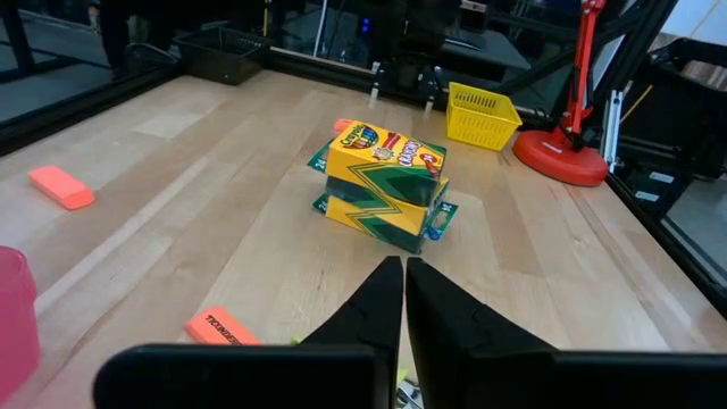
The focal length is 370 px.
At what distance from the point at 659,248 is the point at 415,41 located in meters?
0.492

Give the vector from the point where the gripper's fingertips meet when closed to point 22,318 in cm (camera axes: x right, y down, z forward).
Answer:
(-19.0, 3.8, 8.0)

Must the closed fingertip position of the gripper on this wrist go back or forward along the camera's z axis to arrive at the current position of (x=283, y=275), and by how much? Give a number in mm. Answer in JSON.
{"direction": "forward", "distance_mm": 184}

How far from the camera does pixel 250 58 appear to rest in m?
0.627

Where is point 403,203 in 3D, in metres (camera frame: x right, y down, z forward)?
(0.032, -0.004, 0.320)

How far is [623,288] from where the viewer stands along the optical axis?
0.375m

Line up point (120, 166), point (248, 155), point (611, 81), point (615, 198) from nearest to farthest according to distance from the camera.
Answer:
point (120, 166), point (248, 155), point (615, 198), point (611, 81)

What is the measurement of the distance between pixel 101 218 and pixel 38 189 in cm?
6.9

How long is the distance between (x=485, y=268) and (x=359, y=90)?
0.483 m

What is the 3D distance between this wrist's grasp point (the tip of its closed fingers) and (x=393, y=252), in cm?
23.6

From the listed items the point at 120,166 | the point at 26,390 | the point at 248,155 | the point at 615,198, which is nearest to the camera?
the point at 26,390

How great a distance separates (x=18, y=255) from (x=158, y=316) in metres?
0.082

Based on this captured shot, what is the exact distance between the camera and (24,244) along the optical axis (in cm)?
26.4

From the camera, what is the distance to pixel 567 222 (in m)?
0.462

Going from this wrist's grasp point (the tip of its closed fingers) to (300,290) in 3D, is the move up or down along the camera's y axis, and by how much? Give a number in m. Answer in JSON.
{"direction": "down", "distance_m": 0.044}

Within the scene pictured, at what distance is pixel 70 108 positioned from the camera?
1.352 ft

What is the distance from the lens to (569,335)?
0.998 feet

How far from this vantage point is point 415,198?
0.314 metres

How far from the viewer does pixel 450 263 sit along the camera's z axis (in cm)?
34.9

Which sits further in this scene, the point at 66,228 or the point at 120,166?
the point at 120,166

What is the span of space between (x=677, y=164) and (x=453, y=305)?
2.900 feet

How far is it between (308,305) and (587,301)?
0.262 meters

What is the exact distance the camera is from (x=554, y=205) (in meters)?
0.494

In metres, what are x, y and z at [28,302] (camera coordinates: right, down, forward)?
(-0.181, 0.051, 0.195)

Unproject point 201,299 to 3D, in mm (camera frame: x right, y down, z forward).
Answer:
(-117, 64, 259)

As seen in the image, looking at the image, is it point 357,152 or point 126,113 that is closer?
point 357,152

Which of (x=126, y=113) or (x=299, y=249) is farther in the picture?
(x=126, y=113)
